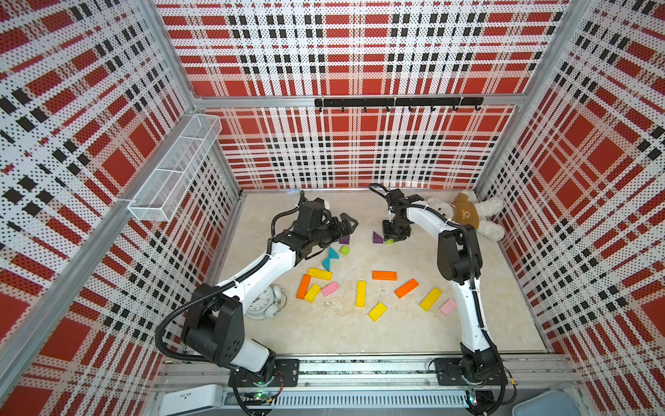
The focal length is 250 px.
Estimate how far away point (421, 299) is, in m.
0.894
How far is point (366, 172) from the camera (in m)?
1.238
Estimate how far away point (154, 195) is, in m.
0.702
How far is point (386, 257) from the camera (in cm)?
99.9
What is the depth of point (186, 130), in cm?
82.7
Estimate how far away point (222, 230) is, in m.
1.145
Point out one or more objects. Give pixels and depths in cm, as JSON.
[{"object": "orange block", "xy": [402, 290], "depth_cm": 90.9}, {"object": "yellow block", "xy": [375, 314], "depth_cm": 84.6}, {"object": "yellow block", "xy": [324, 275], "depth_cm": 93.8}, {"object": "white twin-bell alarm clock", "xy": [269, 302], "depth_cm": 84.0}, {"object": "yellow block", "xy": [429, 300], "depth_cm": 88.5}, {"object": "yellow block", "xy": [314, 290], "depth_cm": 90.4}]
